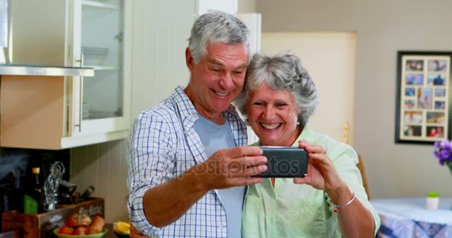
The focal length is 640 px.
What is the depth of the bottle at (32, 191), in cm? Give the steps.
Edge pixels: (32, 167), (32, 214)
True size ≈ 21.0 cm
Size in pixels = 214 - 167 = 47 px
Distance = focal length * true size / size in pixels = 640 * 21.0 / 47 = 286.0 cm
